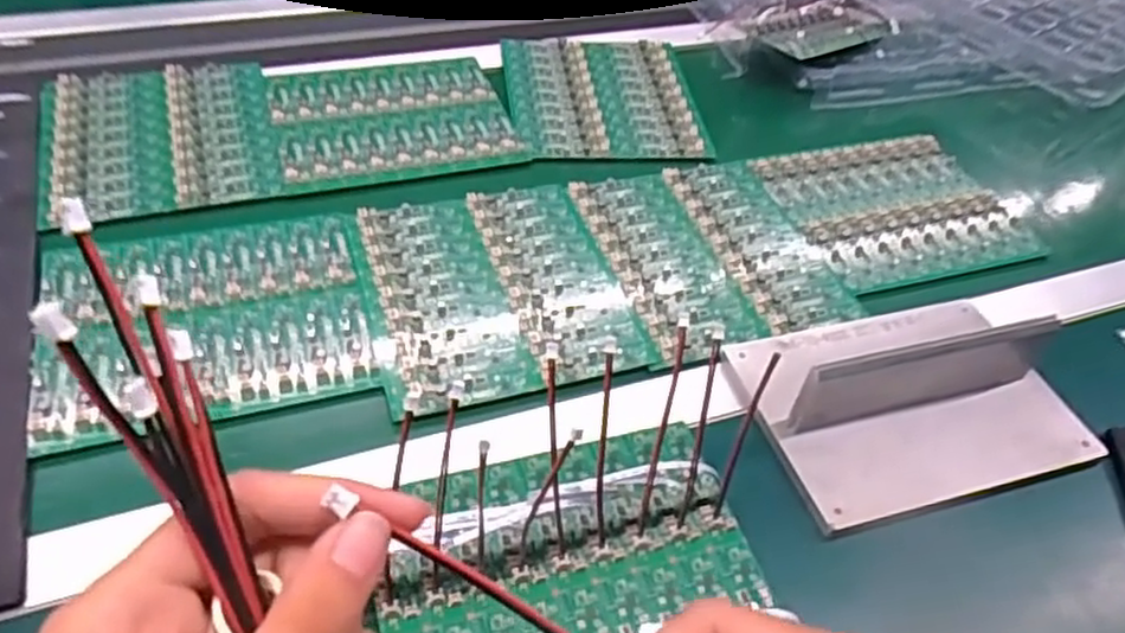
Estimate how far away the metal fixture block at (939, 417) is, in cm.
51.4
